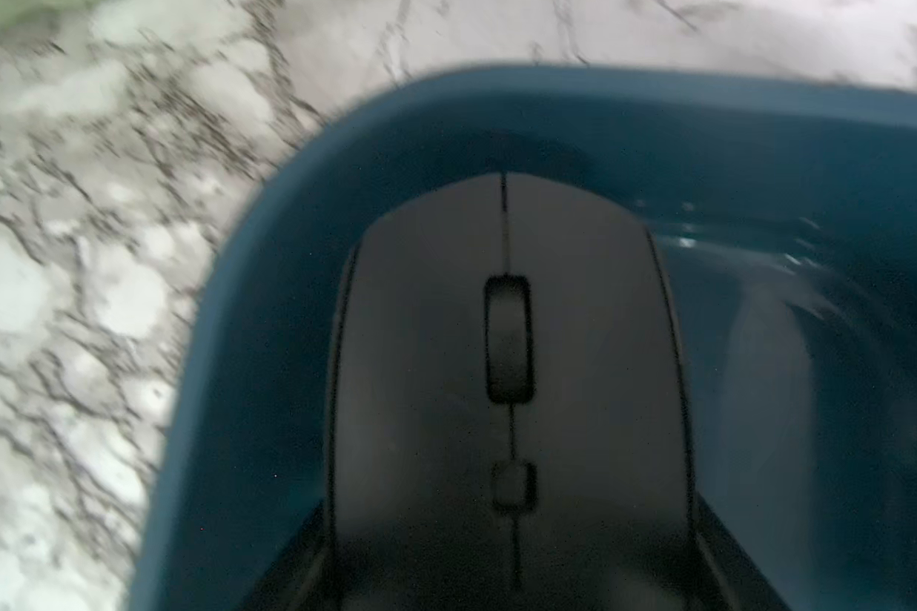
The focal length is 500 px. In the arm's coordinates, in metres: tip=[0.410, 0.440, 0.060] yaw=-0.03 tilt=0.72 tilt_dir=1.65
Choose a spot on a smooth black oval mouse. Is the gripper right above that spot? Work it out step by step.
Smooth black oval mouse: at (511, 448)
Where the gripper would land: (539, 484)
Error right in the image ≈ -0.001 m
Error up in the image ≈ 0.017 m
Image right, in the arm's axes = (cos(yaw), sin(yaw)) = (cos(-0.03), sin(-0.03)) = (1.000, -0.030)
Image up, in the arm's axes = (-sin(yaw), cos(yaw)) = (0.030, 1.000)
Move = error right · image right + error up · image up = -0.001 · (1.000, -0.030) + 0.017 · (0.030, 1.000) = (0.000, 0.017) m
Goal = tip + move = (0.410, 0.440) + (0.000, 0.017) = (0.410, 0.457) m
Distance to move = √(0.000² + 0.017²) = 0.017 m
Lined up (within 0.02 m)? 0.017 < 0.02, so yes
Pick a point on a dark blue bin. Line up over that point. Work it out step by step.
Dark blue bin: at (896, 350)
Where the gripper would land: (539, 484)
Error right in the image ≈ 0.093 m
Error up in the image ≈ 0.034 m
Image right, in the arm's axes = (cos(yaw), sin(yaw)) = (cos(-0.03), sin(-0.03)) = (1.000, -0.030)
Image up, in the arm's axes = (-sin(yaw), cos(yaw)) = (0.030, 1.000)
Move = error right · image right + error up · image up = 0.093 · (1.000, -0.030) + 0.034 · (0.030, 1.000) = (0.094, 0.031) m
Goal = tip + move = (0.410, 0.440) + (0.094, 0.031) = (0.504, 0.471) m
Distance to move = √(0.094² + 0.031²) = 0.099 m
Lined up before the move (within 0.02 m)? 0.099 ≥ 0.02, so no
